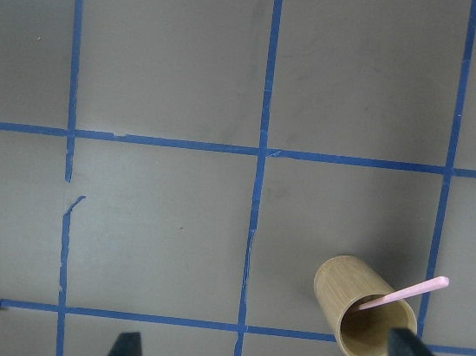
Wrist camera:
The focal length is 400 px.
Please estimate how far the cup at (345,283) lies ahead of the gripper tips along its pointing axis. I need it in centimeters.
27.5
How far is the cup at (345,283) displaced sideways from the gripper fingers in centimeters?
right by 11.1
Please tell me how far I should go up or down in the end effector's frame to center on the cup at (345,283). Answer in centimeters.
down by 7.2
